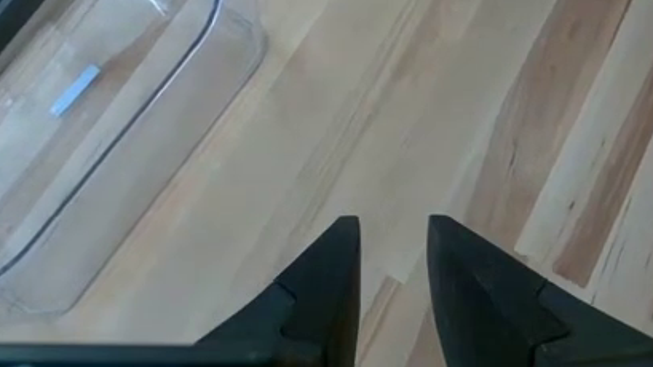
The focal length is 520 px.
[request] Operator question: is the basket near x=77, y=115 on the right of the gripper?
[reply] No.
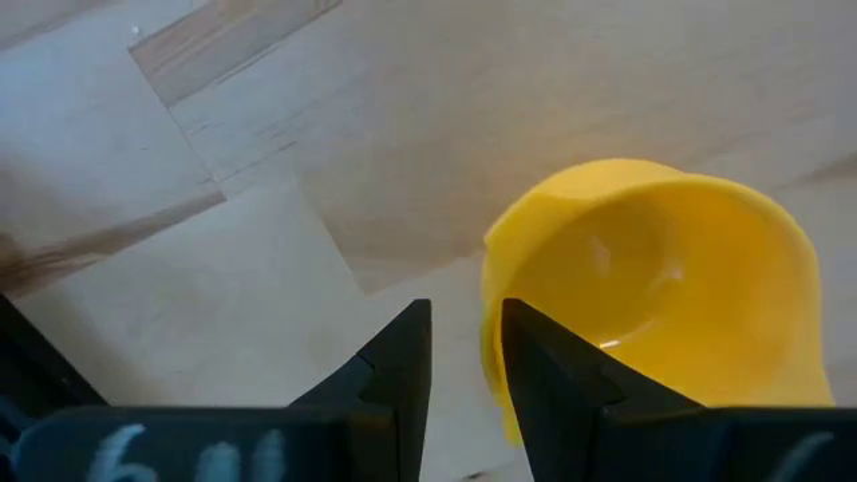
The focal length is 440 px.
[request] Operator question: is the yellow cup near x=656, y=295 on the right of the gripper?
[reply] Yes.
